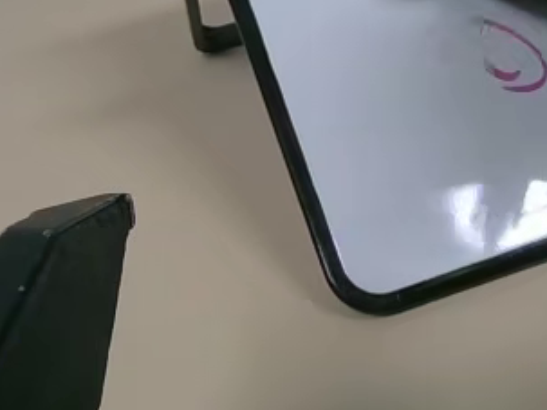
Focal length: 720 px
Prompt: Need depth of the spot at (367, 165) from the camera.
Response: 18.5 cm.

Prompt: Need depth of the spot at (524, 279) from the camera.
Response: 21.3 cm.

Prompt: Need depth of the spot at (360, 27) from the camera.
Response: 19.8 cm.

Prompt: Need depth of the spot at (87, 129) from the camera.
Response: 29.3 cm.

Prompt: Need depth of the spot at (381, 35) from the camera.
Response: 19.7 cm.

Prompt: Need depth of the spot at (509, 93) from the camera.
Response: 19.0 cm.

